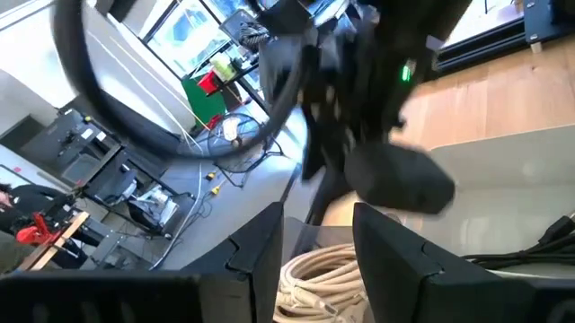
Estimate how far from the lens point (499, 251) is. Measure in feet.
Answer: 1.0 feet
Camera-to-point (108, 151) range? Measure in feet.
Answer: 9.3 feet
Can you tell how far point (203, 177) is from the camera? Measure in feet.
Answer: 11.7 feet
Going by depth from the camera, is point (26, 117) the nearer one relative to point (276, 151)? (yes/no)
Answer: No
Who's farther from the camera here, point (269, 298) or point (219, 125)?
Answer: Point (219, 125)
